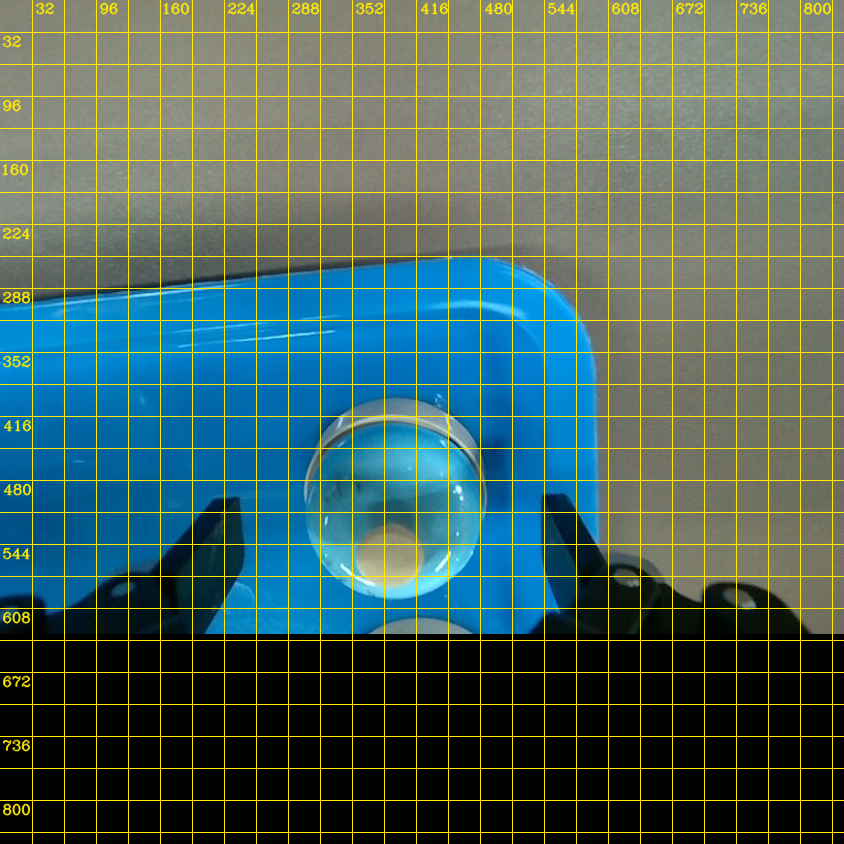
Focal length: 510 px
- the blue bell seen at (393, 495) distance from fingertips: 15 mm.
